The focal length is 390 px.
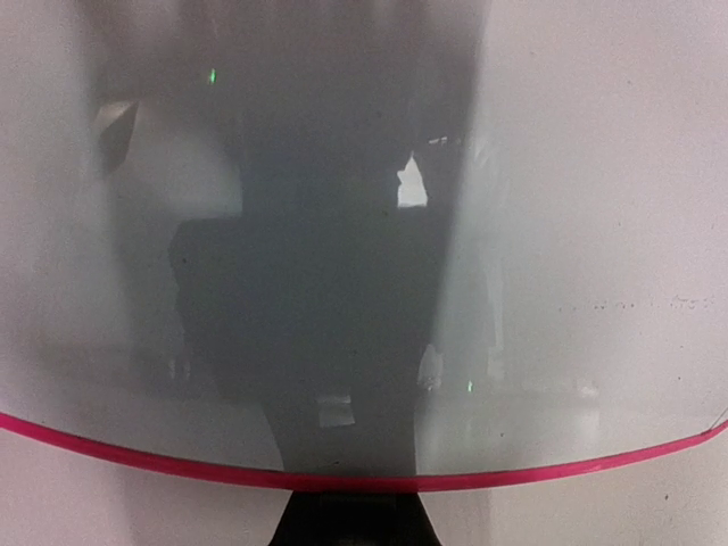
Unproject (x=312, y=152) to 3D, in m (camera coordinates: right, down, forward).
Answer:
(-0.011, -0.032, 0.100)

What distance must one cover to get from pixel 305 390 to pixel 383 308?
3.1cm

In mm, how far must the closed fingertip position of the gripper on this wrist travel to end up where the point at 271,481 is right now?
29

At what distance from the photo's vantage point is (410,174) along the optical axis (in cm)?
10.1

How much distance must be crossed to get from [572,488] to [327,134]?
0.141 meters

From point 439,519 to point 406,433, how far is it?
0.101ft

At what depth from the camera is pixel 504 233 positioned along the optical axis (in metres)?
0.102

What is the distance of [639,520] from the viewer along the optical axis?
0.358ft

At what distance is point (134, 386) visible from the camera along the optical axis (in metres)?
0.103

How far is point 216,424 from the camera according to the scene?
0.103 metres

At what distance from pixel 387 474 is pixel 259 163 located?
3.67 inches

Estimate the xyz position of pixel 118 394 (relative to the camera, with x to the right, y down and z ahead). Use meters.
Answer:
(-0.074, 0.037, 0.103)

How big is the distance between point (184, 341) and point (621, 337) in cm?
13.2

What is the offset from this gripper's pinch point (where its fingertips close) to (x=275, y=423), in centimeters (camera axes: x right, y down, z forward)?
(-2.5, -0.9, 1.0)

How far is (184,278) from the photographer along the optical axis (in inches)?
4.00

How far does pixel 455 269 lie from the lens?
0.102 metres

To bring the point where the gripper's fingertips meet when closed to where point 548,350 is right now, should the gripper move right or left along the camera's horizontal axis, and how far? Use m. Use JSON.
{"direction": "right", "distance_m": 0.054}

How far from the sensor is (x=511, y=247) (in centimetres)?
10.2

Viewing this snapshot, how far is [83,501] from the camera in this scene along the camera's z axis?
0.097m

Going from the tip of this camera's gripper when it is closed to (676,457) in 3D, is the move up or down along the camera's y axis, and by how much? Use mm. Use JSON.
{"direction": "down", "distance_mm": 27}

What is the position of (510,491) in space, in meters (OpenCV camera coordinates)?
(0.050, 0.070, 0.107)
